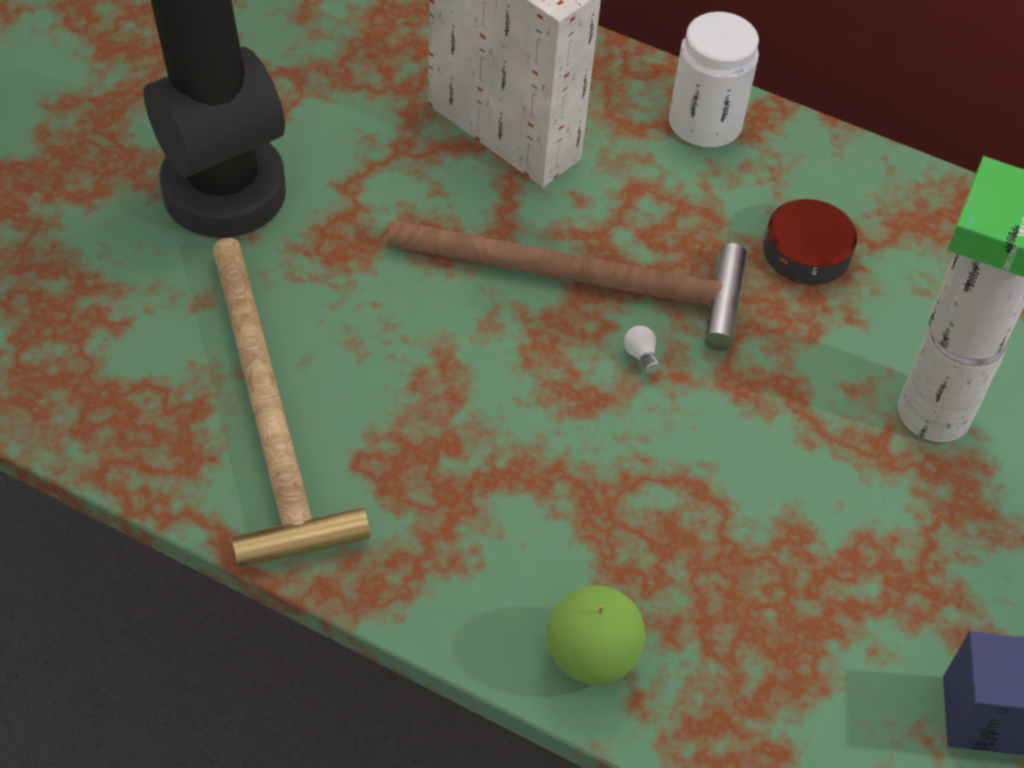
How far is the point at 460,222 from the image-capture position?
5.252 feet

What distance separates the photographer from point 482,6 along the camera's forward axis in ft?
5.015

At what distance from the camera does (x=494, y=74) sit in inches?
62.14

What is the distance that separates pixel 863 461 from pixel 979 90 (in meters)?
0.540

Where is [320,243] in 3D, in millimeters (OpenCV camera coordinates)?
(-181, -133, 1576)

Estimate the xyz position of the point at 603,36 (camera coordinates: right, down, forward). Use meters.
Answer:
(0.097, -0.368, 1.767)

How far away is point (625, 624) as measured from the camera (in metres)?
1.278

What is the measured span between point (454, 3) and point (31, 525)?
1.162 meters

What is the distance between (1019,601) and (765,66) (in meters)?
0.765

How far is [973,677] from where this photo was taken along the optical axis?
1252mm

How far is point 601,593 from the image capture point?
50.85 inches

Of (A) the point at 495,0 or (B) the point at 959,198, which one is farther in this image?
(B) the point at 959,198

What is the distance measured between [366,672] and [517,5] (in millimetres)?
1074

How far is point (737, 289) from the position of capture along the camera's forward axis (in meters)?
1.539

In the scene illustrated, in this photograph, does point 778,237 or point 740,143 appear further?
point 740,143

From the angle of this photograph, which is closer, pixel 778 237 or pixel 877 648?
pixel 877 648

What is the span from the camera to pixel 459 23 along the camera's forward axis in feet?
5.151
